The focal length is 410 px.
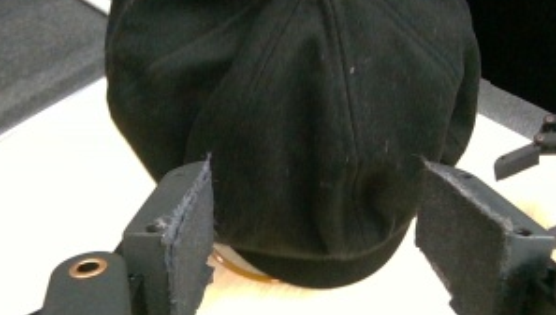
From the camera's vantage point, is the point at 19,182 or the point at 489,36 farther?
the point at 489,36

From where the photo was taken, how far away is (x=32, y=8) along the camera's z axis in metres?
1.559

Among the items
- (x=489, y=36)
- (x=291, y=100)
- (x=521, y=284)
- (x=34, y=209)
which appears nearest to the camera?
(x=521, y=284)

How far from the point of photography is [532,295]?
0.070 meters

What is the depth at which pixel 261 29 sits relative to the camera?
178mm

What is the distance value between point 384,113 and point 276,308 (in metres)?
0.212

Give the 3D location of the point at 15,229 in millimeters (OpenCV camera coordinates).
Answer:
(-220, 61, 340)

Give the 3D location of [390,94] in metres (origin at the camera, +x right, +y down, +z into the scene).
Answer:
(0.049, -0.027, 0.177)

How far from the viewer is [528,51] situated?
125.5 centimetres

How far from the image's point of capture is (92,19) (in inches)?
61.53

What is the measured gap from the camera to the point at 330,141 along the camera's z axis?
177mm

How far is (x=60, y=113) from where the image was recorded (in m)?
0.426

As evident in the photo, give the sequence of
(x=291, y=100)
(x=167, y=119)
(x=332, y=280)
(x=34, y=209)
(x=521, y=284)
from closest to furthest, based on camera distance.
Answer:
(x=521, y=284) → (x=291, y=100) → (x=167, y=119) → (x=332, y=280) → (x=34, y=209)

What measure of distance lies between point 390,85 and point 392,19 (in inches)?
1.08

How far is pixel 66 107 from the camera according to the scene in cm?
43.2

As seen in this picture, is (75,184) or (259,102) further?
(75,184)

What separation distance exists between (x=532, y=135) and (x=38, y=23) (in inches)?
72.05

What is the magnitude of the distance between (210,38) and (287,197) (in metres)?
0.082

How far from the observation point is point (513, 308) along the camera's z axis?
0.234 feet

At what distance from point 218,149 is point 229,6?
6.5 centimetres

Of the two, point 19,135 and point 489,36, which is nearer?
point 19,135

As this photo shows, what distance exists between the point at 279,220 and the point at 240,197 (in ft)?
0.074

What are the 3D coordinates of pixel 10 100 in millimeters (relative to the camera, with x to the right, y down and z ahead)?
(-832, -177, 1265)
